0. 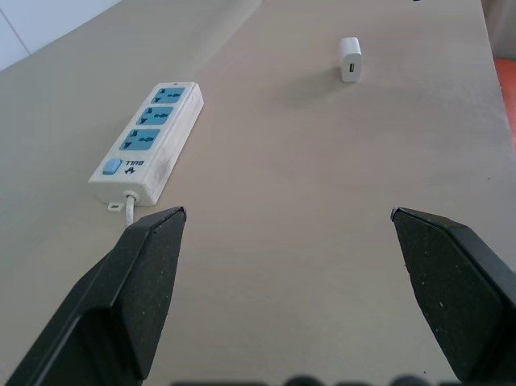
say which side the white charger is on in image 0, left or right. right
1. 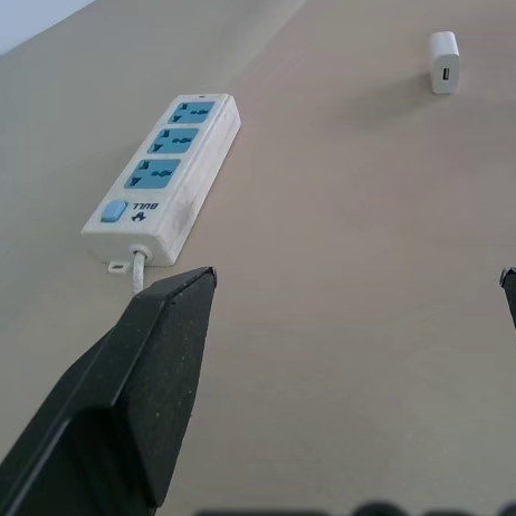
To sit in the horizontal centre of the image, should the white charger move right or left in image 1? left
